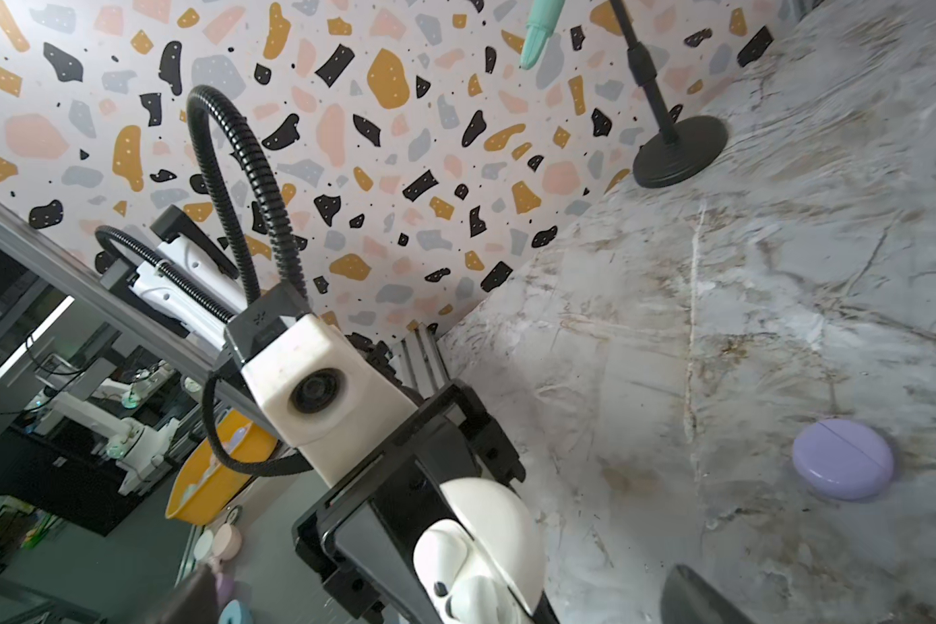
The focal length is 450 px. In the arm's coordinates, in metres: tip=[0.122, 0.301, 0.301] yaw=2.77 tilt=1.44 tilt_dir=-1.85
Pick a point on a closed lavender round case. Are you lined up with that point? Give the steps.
Closed lavender round case: pixel (844, 457)
Going straight down, the gripper lands: below the picture
Error right in the picture ≈ 0.133 m
Error up in the picture ≈ 0.140 m
Picture right, in the arm's axes = (cos(yaw), sin(yaw)) = (cos(2.77), sin(2.77)) = (-0.932, 0.363)
Picture up, in the arm's axes = (-sin(yaw), cos(yaw)) = (-0.363, -0.932)
Move = error right · picture right + error up · picture up = 0.133 · (-0.932, 0.363) + 0.140 · (-0.363, -0.932) = (-0.175, -0.082) m
Target = tip + move = (0.122, 0.301) + (-0.175, -0.082) = (-0.053, 0.219) m
Distance to move = √((-0.175)² + (-0.082)²) = 0.193 m
Lined up (within 0.02 m)? 0.193 ≥ 0.02, so no
